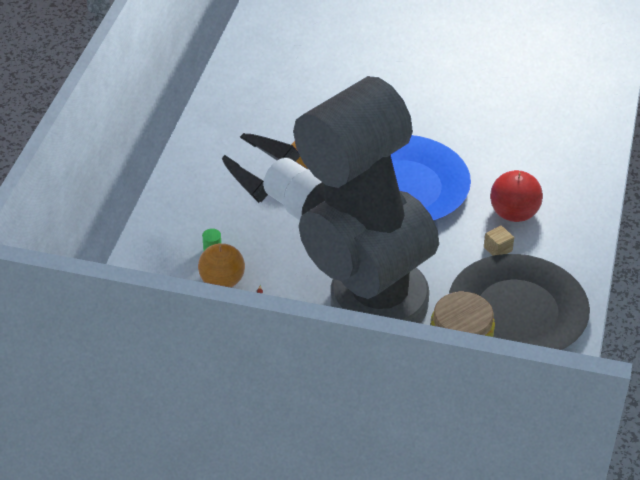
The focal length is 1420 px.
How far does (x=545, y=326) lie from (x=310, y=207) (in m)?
0.38

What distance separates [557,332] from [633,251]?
1.28 meters

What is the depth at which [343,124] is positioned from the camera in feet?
6.03

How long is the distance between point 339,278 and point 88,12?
214.6cm

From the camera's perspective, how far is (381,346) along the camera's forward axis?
55.41 inches

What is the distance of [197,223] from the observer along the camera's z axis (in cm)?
219.3

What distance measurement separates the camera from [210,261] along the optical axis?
2.05 meters

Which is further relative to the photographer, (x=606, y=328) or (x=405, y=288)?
(x=606, y=328)

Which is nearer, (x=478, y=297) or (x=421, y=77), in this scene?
(x=478, y=297)

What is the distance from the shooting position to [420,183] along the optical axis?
7.395ft

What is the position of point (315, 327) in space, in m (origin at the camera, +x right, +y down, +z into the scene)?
(-0.004, 0.087, 1.412)

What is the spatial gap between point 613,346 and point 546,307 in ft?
3.37

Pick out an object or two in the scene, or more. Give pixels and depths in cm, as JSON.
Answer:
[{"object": "cube", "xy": [498, 241], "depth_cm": 212.2}]

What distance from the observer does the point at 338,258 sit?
1945 millimetres

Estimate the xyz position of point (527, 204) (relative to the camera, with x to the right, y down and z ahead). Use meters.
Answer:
(0.314, -0.054, 2.149)

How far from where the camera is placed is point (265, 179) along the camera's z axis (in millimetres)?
2072

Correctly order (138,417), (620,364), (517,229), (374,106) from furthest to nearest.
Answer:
(517,229)
(374,106)
(138,417)
(620,364)

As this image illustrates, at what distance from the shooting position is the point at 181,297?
1432 millimetres
